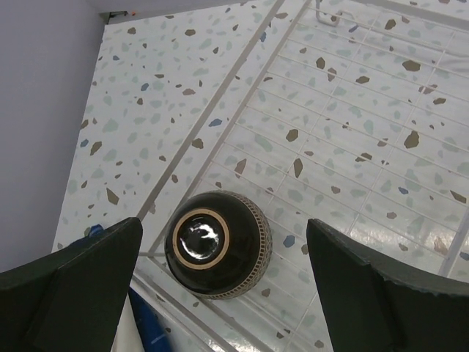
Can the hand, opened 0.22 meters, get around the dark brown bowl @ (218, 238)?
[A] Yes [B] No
[A] Yes

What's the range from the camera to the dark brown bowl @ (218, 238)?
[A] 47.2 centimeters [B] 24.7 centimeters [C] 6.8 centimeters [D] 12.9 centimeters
[B] 24.7 centimeters

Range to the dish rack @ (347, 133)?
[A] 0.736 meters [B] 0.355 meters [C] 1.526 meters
[B] 0.355 meters

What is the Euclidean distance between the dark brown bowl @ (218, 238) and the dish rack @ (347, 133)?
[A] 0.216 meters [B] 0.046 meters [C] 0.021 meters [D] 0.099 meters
[A] 0.216 meters

